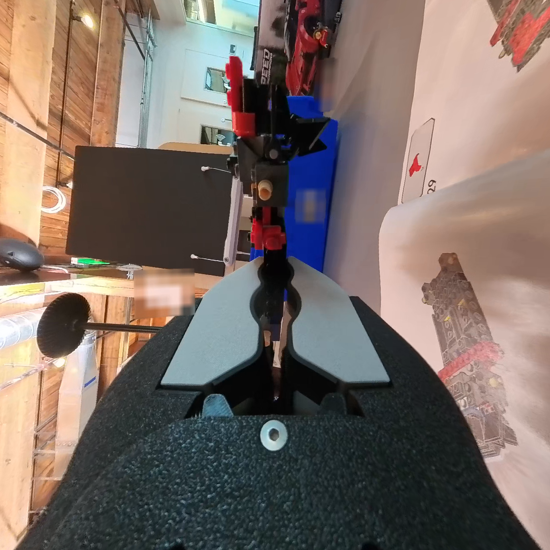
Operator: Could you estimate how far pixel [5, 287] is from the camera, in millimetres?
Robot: Approx. 1917 millimetres.
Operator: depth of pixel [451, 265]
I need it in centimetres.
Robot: Approx. 12.3 centimetres.
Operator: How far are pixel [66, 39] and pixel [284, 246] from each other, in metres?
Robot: Approx. 4.970 metres.
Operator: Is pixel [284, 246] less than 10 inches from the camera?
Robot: Yes.
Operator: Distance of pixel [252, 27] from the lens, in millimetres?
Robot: Approx. 4299 millimetres.
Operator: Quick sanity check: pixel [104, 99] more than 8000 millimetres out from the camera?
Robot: No.
